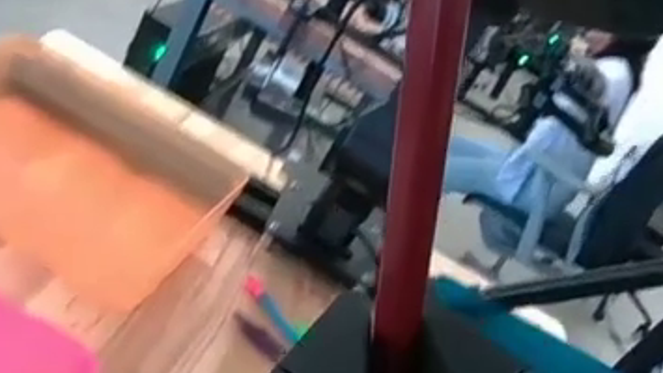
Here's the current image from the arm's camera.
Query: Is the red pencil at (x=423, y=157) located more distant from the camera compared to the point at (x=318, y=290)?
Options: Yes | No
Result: No
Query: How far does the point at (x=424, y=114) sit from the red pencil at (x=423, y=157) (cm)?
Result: 0.6 cm
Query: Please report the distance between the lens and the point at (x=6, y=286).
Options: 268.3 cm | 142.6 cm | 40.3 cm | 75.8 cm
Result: 40.3 cm
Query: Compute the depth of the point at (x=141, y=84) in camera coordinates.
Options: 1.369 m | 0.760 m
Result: 0.760 m
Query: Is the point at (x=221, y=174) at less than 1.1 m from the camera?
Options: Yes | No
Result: Yes
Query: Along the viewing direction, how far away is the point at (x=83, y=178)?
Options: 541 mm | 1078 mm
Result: 541 mm
